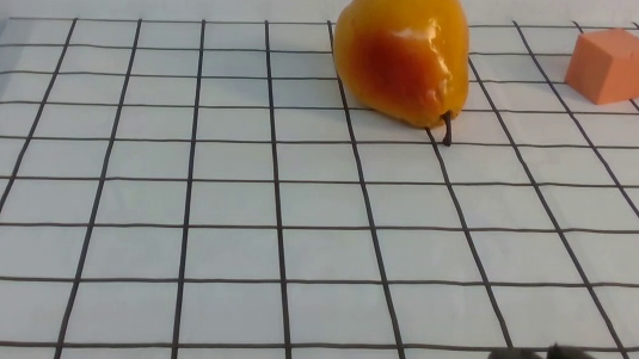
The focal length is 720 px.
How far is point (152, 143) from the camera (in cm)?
44.1
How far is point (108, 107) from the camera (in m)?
0.47
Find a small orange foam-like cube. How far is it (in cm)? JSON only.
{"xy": [606, 65], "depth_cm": 47.9}
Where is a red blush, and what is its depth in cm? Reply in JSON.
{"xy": [403, 48], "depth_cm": 42.6}
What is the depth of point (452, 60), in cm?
42.9
